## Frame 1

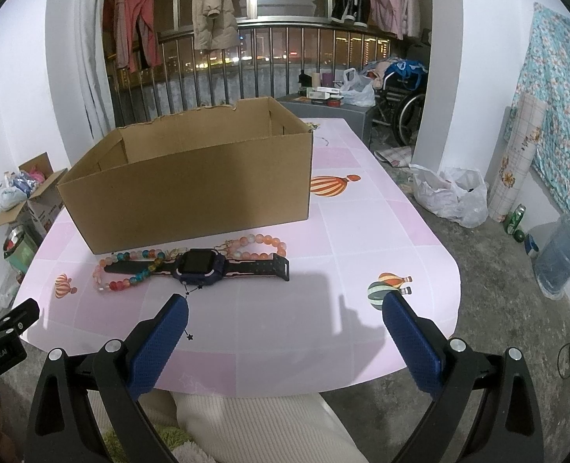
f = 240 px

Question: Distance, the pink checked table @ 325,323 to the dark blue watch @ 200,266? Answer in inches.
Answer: Roughly 5.2 inches.

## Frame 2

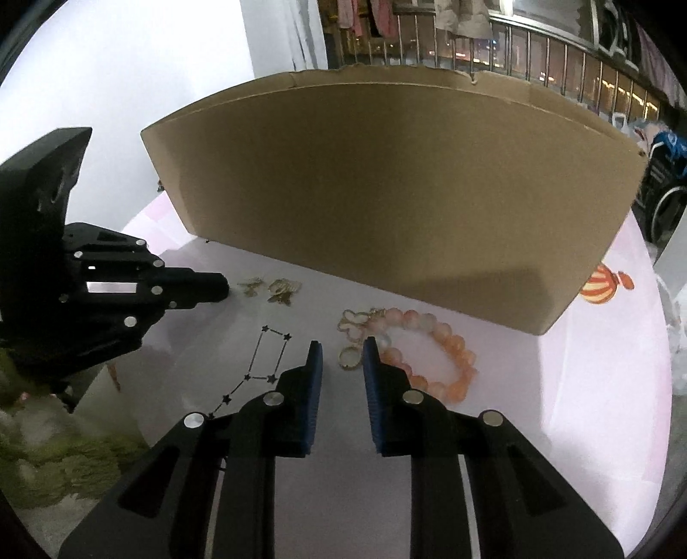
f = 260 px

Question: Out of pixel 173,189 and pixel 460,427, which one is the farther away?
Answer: My answer is pixel 173,189.

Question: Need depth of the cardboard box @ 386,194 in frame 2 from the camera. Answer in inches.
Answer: Around 4.0 inches.

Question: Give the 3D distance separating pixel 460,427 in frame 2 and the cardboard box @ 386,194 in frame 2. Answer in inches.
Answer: Just about 3.6 inches.

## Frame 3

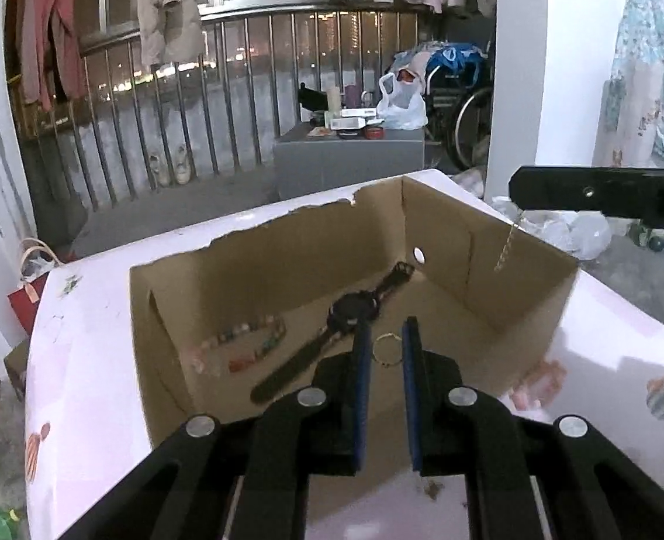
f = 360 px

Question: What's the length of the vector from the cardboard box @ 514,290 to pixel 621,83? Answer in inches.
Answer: Approximately 62.2 inches.

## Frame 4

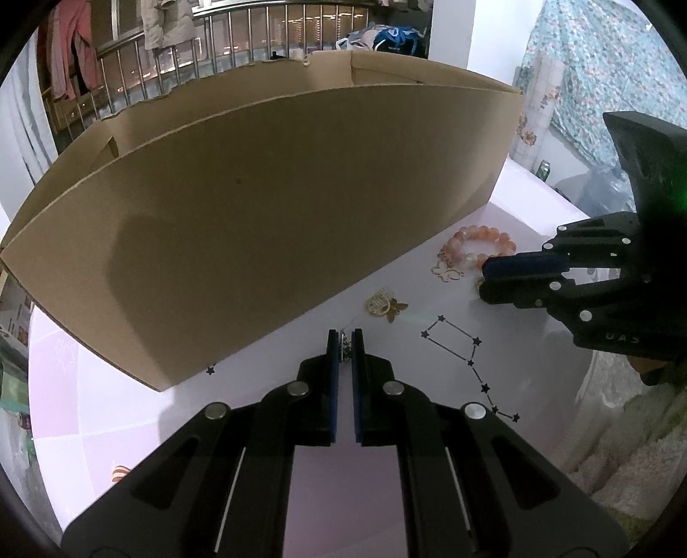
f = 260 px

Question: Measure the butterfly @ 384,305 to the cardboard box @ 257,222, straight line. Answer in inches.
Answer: The distance is about 3.7 inches.

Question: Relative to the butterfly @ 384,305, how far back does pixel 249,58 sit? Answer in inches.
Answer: by 52.9 inches

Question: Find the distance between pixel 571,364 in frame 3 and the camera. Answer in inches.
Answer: Looks like 10.9 inches.

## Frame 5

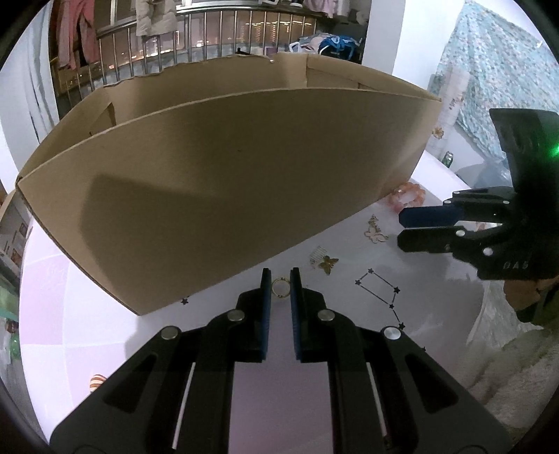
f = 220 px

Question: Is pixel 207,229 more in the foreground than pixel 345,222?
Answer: yes

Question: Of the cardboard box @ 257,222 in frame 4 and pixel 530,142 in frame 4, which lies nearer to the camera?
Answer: The cardboard box @ 257,222 in frame 4 is closest.

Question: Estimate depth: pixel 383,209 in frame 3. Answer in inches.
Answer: Estimated at 15.2 inches.

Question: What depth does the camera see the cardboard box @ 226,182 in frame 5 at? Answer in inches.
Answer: About 3.2 inches from the camera.

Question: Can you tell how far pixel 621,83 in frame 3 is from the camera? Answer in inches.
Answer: 41.2 inches from the camera.

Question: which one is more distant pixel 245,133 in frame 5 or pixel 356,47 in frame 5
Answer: I think pixel 356,47 in frame 5.

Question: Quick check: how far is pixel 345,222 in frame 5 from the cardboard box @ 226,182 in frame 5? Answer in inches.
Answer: Best guess: 4.9 inches.

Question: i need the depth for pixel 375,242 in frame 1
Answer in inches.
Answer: Roughly 10.7 inches from the viewpoint.

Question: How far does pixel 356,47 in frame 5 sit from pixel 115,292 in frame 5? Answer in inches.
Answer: It's about 74.4 inches.

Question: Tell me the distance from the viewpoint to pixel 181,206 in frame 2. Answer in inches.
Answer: It's roughly 7.6 inches from the lens.

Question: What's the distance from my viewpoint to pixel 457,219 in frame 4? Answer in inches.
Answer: Roughly 7.8 inches.

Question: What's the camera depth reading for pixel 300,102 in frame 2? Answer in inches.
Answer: About 3.3 inches.

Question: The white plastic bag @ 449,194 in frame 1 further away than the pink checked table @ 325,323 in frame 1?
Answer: yes

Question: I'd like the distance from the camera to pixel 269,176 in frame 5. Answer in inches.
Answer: It's roughly 3.6 inches from the lens.

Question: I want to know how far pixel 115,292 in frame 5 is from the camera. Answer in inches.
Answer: It's roughly 3.3 inches from the lens.

